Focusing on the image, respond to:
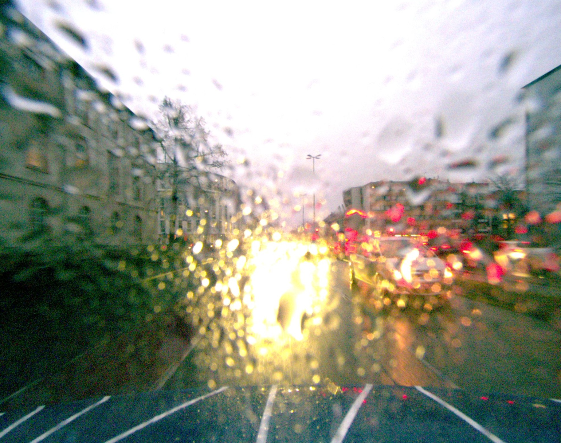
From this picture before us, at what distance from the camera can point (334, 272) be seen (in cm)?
2596

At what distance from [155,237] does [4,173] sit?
53.7 feet

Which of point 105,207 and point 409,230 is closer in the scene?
point 105,207

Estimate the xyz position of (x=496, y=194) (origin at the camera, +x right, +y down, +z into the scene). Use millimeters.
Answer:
(26746, -3225, 35727)

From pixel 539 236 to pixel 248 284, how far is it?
101 feet

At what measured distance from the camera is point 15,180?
1374cm

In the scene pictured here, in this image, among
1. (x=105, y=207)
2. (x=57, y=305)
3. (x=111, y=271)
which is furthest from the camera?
(x=105, y=207)

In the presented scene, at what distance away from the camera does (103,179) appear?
21.0 meters

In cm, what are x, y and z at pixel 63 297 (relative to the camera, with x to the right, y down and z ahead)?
(-672, 237, 833)

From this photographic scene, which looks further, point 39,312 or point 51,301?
point 51,301

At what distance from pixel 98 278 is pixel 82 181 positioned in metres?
10.3

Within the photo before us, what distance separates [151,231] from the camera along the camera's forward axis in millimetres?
28151

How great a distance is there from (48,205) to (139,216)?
10284 mm

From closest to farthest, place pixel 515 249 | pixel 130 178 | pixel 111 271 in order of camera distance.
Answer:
pixel 111 271, pixel 515 249, pixel 130 178

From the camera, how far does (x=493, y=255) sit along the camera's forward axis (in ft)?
48.4

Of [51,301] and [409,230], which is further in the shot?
[409,230]

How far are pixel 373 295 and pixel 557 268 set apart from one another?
8.34 meters

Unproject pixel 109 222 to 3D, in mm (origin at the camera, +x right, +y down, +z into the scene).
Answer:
(-13155, 146, 21182)

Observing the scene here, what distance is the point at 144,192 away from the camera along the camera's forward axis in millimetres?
27282

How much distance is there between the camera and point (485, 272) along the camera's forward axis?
46.5 ft

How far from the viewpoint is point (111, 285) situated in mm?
10684

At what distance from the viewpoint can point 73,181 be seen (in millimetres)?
17914

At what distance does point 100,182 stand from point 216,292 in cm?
1645
